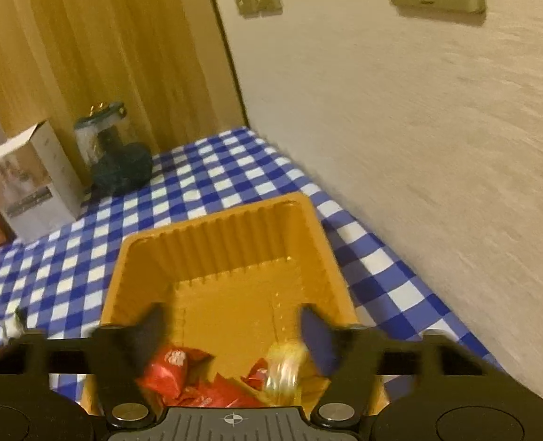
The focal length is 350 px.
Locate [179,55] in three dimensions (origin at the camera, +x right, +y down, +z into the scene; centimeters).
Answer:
(-17.8, -33.4, 63.7)

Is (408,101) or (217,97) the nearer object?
(408,101)

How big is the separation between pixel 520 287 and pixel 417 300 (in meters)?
0.12

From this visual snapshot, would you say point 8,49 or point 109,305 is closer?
point 109,305

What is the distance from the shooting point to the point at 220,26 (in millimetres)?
636

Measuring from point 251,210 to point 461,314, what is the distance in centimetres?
23.7

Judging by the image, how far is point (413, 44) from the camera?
218 mm

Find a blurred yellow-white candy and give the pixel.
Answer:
[283, 373]

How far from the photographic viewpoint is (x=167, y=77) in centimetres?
65.1

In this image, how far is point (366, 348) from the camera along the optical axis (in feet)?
0.27

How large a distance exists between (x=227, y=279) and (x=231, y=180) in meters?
0.23

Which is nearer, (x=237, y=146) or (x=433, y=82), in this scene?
(x=433, y=82)

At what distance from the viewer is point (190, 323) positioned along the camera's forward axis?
0.34 metres

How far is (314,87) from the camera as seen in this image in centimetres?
40.2

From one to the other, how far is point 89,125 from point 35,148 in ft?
0.34

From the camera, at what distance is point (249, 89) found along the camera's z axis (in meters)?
0.66

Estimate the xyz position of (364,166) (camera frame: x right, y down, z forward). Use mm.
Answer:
(101, -58, 369)

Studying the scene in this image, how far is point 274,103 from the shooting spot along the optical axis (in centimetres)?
56.1
